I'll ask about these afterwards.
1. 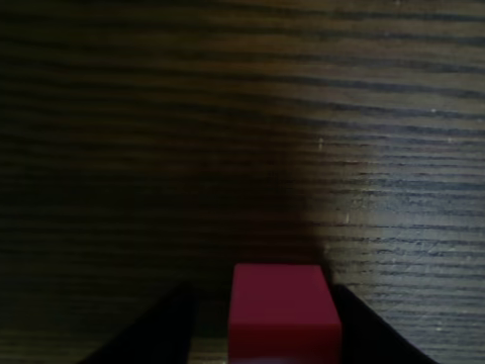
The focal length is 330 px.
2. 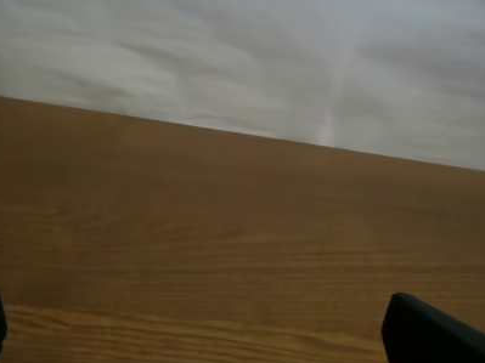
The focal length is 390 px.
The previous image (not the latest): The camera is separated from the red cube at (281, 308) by 7.7 cm.
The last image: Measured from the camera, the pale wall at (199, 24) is 56.4 cm away.
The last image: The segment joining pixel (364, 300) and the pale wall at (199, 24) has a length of 42.1 cm.
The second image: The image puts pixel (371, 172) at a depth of 63.9 cm.
